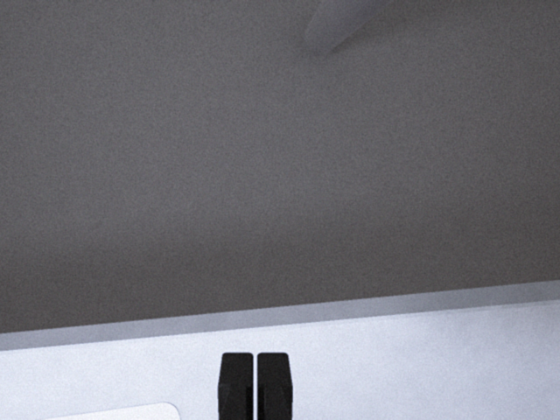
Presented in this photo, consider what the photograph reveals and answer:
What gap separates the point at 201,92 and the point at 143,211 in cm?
42.4

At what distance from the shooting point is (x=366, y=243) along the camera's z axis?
1.221m

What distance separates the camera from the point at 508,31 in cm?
105.8

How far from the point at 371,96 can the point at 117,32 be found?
0.757m

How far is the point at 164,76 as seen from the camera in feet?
3.426

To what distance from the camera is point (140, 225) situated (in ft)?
3.838

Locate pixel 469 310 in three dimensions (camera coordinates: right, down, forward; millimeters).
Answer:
(130, 69, 262)

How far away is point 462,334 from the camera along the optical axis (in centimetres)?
26.6

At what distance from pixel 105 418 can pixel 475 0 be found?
4.088 ft

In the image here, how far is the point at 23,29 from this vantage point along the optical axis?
0.988m

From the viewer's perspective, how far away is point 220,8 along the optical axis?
3.286 feet

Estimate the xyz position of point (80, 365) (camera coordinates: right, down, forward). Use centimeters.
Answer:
(-15.2, 11.7, 26.3)

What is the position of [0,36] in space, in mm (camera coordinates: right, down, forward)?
(-813, -505, 990)

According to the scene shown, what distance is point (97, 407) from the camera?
0.899 ft

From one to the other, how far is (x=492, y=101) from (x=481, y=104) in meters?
0.030

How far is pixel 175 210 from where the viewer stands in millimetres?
1161

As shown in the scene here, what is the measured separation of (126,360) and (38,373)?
71 millimetres
